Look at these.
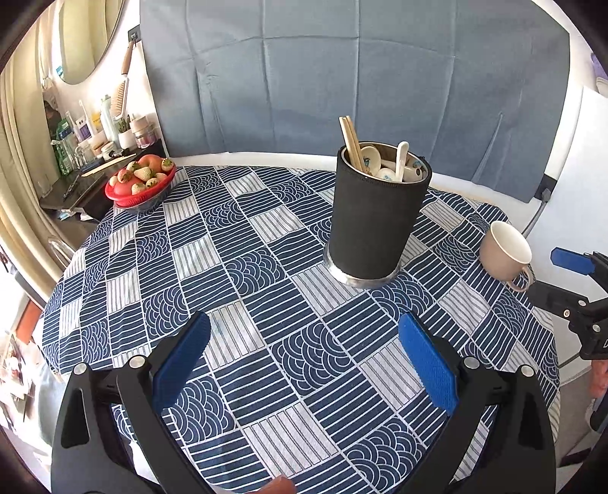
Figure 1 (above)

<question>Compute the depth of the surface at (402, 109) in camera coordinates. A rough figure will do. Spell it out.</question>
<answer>Forty-two centimetres.</answer>
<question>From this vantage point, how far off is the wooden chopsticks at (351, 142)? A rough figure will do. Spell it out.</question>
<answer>Twenty-five centimetres.</answer>
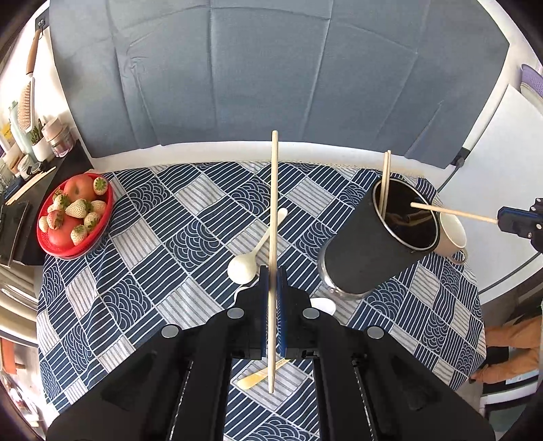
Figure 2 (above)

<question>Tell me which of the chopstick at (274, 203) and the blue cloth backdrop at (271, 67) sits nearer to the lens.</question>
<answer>The chopstick.</answer>
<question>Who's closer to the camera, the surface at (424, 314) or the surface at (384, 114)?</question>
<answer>The surface at (424, 314).</answer>
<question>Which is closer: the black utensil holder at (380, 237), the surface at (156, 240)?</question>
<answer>The black utensil holder at (380, 237).</answer>
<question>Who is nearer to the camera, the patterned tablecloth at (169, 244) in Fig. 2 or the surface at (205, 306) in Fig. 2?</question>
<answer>The surface at (205, 306) in Fig. 2.</answer>
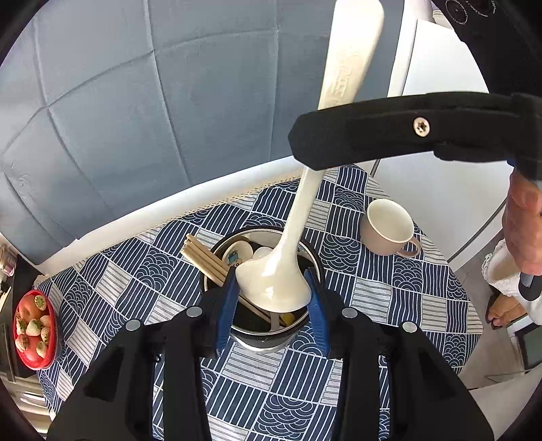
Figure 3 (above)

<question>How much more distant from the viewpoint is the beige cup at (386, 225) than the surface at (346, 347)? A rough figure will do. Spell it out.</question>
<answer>Thirty centimetres.</answer>
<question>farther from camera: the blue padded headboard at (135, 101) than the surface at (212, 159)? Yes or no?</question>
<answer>No.</answer>
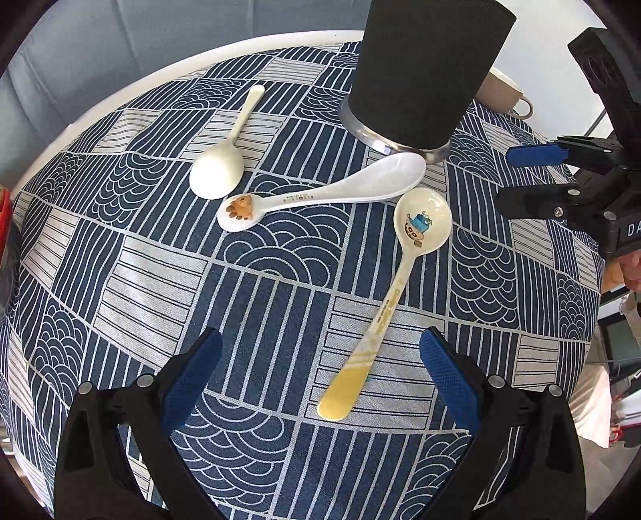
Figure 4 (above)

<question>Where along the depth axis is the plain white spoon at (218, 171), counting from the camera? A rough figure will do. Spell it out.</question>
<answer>Fifteen centimetres.</answer>
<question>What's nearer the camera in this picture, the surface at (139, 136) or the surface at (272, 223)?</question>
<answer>The surface at (272, 223).</answer>
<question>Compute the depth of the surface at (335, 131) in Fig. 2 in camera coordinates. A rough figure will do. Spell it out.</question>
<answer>Forty-six centimetres.</answer>
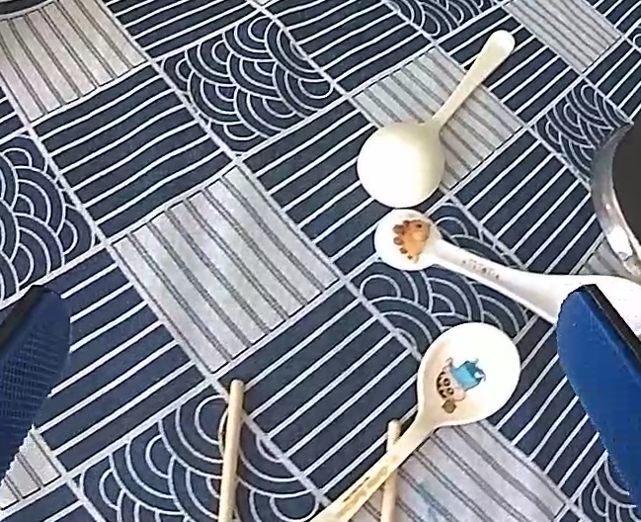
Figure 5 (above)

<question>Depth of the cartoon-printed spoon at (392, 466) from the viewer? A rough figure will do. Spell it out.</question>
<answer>Twenty-three centimetres.</answer>
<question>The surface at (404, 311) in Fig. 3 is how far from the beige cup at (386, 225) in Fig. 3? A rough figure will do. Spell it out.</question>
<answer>Seventeen centimetres.</answer>
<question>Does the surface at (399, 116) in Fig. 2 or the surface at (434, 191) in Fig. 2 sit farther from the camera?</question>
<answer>The surface at (434, 191) in Fig. 2.</answer>
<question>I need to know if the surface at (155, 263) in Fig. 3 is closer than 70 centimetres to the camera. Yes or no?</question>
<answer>Yes.</answer>
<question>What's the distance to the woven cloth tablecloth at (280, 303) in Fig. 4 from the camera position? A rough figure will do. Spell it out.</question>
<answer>Thirteen centimetres.</answer>
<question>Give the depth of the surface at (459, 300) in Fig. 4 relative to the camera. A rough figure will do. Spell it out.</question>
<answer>Fifteen centimetres.</answer>
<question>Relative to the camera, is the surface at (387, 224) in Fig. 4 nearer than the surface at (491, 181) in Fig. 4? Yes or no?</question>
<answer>Yes.</answer>
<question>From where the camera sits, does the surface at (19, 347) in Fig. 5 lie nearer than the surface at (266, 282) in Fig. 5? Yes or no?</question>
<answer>Yes.</answer>
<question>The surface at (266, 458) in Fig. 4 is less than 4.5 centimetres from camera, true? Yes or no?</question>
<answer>No.</answer>
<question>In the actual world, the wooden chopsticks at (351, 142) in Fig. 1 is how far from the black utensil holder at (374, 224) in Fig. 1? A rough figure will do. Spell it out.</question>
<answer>Ten centimetres.</answer>
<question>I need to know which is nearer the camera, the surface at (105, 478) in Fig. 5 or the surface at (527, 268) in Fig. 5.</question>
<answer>The surface at (105, 478) in Fig. 5.</answer>
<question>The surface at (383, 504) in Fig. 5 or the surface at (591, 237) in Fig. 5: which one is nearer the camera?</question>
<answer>The surface at (383, 504) in Fig. 5.</answer>
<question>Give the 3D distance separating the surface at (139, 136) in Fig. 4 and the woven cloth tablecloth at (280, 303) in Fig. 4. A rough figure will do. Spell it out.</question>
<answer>Twenty-three centimetres.</answer>
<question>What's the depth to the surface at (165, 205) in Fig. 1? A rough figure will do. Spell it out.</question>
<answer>Forty-four centimetres.</answer>
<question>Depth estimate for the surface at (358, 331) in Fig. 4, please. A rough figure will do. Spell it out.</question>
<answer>Thirteen centimetres.</answer>
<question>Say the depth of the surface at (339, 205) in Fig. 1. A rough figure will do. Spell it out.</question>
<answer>Twenty-six centimetres.</answer>
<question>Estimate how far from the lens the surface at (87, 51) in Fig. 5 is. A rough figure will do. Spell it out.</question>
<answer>Twenty-nine centimetres.</answer>
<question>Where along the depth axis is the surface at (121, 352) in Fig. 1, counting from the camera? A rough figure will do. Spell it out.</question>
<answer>Twenty-three centimetres.</answer>
